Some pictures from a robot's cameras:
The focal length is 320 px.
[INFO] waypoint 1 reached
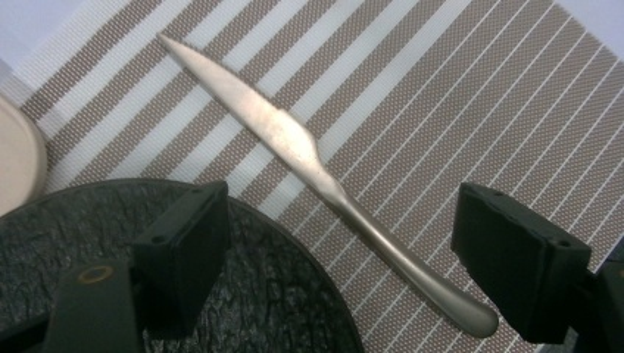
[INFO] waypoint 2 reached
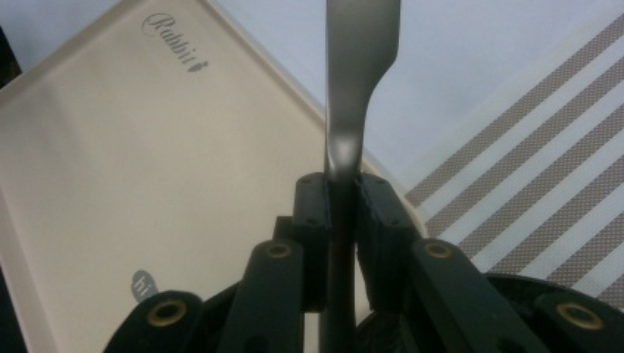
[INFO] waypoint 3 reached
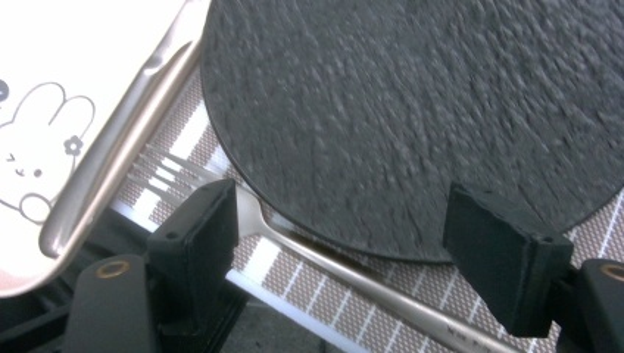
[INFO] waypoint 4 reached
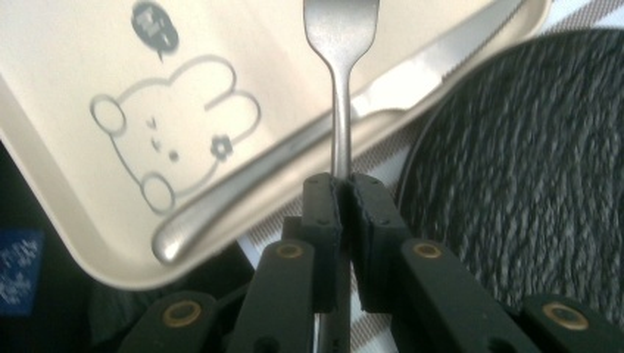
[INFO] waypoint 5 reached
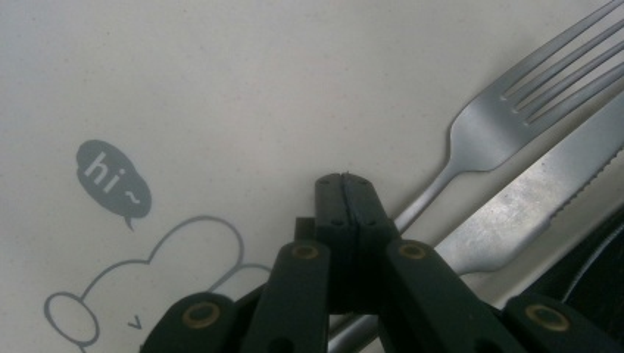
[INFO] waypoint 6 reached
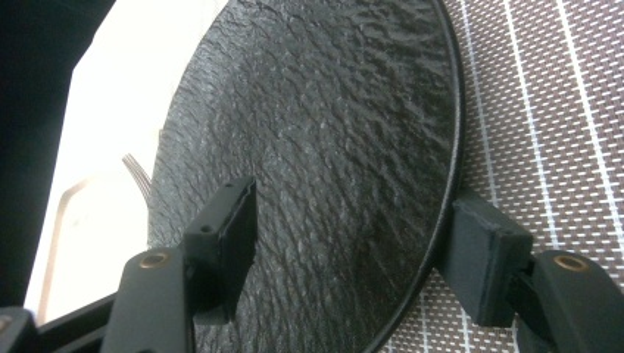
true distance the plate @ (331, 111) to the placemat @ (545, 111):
0.073 m
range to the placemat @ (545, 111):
0.091 m
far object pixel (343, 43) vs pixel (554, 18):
Pixel (343, 43)
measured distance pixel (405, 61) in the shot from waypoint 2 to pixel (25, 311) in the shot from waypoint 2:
0.344 m
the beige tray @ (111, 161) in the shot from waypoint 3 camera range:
0.166 m
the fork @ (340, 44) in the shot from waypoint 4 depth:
0.107 m
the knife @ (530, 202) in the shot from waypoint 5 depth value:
0.106 m
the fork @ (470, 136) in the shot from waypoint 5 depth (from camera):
0.111 m
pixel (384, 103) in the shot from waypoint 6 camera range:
0.110 m
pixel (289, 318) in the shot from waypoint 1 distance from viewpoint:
0.147 m
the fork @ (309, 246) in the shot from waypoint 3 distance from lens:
0.152 m
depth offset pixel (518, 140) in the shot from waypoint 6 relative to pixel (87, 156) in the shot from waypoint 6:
-0.369 m
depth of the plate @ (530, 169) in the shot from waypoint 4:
0.151 m
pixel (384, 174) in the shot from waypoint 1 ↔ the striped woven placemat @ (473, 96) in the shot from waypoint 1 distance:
0.068 m
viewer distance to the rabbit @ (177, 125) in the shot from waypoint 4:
0.158 m
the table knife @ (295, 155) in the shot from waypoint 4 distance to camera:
0.154 m
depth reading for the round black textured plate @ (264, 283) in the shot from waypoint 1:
0.148 m
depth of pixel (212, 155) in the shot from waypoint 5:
0.110 m
